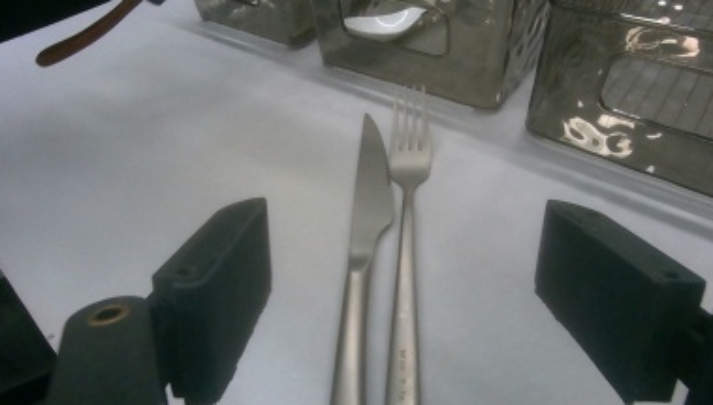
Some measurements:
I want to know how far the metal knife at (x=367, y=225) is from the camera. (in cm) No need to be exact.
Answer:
Somewhere near 21 centimeters.
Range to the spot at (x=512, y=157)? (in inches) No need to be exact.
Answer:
Around 9 inches.
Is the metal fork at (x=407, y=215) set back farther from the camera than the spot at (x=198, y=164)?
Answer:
no
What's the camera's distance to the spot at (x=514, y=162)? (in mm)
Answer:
The camera is 229 millimeters from the spot at (x=514, y=162).
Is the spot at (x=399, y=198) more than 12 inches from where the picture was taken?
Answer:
no
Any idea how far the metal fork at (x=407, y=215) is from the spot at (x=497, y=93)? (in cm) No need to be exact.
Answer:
approx 10 centimeters
